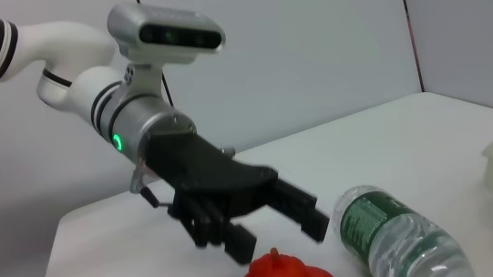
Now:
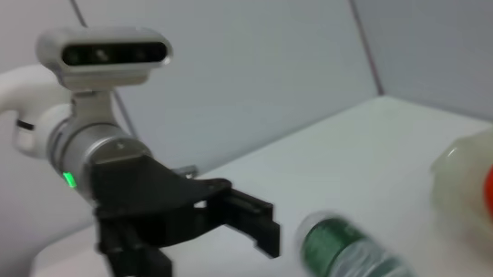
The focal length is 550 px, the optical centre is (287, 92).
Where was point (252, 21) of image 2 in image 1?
[300, 3]
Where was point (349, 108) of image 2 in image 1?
[390, 103]
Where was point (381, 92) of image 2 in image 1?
[423, 89]
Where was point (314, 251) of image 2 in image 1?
[357, 220]
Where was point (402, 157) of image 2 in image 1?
[446, 149]
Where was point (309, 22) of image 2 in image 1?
[357, 10]
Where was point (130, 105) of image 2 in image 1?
[171, 76]
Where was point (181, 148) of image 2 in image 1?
[217, 126]
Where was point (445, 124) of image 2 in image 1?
out of view
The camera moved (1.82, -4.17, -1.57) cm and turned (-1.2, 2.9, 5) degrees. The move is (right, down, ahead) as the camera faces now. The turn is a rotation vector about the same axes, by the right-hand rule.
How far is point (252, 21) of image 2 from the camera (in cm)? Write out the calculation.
In image 1: (300, 3)
Lens distortion: small
Without the rotation = (300, 3) rotated by (1.2, -2.9, -5) degrees = (264, -8)
Disparity in y = -8 - 21 = -29 px
Pixels from centre = -8 - 92 = -100 px
Depth = (focal length · move down - pixels from centre · move ahead) / disparity = (550 · (-4.17) - (-100) · (-1.57)) / (-29) = (-2293.5 - 157) / (-29) = -2450.5 / (-29) = 84.5 cm
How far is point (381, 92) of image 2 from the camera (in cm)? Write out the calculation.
In image 1: (423, 89)
Lens distortion: small
Without the rotation = (423, 89) rotated by (1.2, -2.9, -5) degrees = (393, 67)
Disparity in y = 67 - 92 = -25 px
Pixels from centre = 67 - 92 = -25 px
Depth = (focal length · move down - pixels from centre · move ahead) / disparity = (550 · (-4.17) - (-25) · (-1.57)) / (-25) = (-2293.5 - 39.25) / (-25) = -2332.75 / (-25) = 93.3 cm
